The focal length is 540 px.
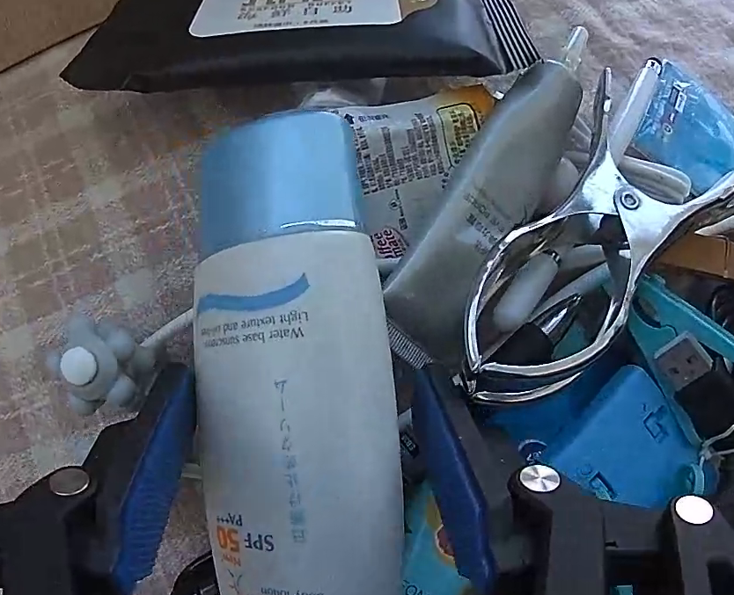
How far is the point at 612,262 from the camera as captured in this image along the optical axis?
0.121 metres

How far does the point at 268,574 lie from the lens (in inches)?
3.74

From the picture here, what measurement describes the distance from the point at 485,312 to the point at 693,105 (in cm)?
14.3

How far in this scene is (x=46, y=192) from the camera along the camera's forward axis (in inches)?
6.50

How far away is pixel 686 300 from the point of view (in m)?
0.140

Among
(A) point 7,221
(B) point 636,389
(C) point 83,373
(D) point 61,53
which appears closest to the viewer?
(C) point 83,373

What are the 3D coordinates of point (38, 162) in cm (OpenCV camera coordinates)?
(-12.1, -4.8, 16.9)

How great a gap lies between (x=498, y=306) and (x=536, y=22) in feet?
0.475

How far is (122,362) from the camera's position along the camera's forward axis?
110 mm

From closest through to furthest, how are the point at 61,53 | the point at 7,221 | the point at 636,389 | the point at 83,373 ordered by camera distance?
the point at 83,373 → the point at 636,389 → the point at 7,221 → the point at 61,53

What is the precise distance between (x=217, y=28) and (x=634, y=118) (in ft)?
0.457

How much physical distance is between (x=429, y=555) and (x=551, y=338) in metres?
0.059

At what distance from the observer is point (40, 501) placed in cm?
6.9

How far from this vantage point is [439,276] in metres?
0.128

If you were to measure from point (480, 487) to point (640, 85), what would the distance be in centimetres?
15.1

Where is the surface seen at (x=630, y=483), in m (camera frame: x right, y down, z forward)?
(0.069, 0.050, 0.124)

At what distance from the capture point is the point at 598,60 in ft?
0.636

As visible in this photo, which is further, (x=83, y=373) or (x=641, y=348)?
(x=641, y=348)

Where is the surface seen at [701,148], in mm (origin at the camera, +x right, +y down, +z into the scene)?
(130, -52, 172)

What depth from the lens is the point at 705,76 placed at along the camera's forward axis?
197 millimetres

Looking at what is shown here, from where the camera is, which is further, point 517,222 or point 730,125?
point 730,125

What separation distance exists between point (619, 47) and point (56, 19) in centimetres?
24.2

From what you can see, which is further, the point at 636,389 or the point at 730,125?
the point at 730,125
